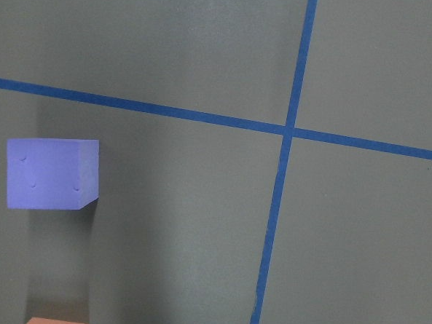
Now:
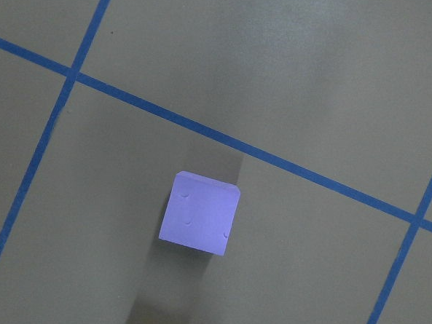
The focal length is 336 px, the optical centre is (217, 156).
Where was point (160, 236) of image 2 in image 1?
[9, 206]
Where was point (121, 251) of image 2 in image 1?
[0, 234]
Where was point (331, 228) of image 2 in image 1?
[206, 159]
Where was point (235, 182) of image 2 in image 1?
[95, 135]
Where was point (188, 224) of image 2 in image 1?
[34, 187]
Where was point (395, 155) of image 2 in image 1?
[251, 71]
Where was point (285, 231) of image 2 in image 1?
[161, 174]
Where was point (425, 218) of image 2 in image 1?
[295, 126]
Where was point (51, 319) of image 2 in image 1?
out of view
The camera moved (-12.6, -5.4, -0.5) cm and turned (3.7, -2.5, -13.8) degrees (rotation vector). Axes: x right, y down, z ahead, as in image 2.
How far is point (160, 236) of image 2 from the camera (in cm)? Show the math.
Same point in image 1: (9, 206)
Lens distortion: small
Corrected for the turn = (9, 206) rotated by (-3.7, 2.5, 13.8) degrees = (19, 178)
Disparity in x = 19 − 160 = -141 px
Pixels from centre = 19 − 217 = -198 px
Depth = (focal length × move right − pixels from centre × move ahead) / disparity = (336 × (-12.6) − (-198) × (-0.5)) / (-141) = (-4233.6 − 99) / (-141) = -4332.6 / (-141) = 30.7 cm
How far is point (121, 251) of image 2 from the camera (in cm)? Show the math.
Same point in image 1: (0, 234)
Lens distortion: small
Corrected for the turn = (0, 234) rotated by (-3.7, 2.5, 13.8) degrees = (3, 203)
Disparity in x = 3 − 121 = -118 px
Pixels from centre = 3 − 217 = -214 px
Depth = (focal length × move right − pixels from centre × move ahead) / disparity = (336 × (-12.6) − (-214) × (-0.5)) / (-118) = (-4233.6 − 107) / (-118) = -4340.6 / (-118) = 36.8 cm
